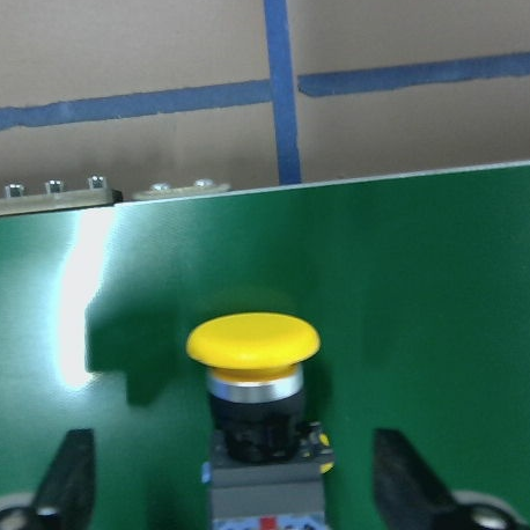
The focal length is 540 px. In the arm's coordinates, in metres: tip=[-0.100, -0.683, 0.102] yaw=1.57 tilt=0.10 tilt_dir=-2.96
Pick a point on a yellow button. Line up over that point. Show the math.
Yellow button: pixel (254, 339)
Where the gripper would land: (239, 440)
Offset right in the picture ≈ 0.005 m
Offset up in the picture ≈ 0.030 m
Picture right, in the arm's axes = (cos(yaw), sin(yaw)) = (cos(1.57), sin(1.57)) = (0.001, 1.000)
Picture up, in the arm's axes = (-sin(yaw), cos(yaw)) = (-1.000, 0.001)
Move = offset right × picture right + offset up × picture up = 0.005 × (0.001, 1.000) + 0.030 × (-1.000, 0.001) = (-0.030, 0.005) m
Target = tip + move = (-0.100, -0.683) + (-0.030, 0.005) = (-0.130, -0.678) m
Length of the move = √((-0.030)² + 0.005²) = 0.030 m
Lined up before moving (within 0.02 m)? 0.030 ≥ 0.02, so no
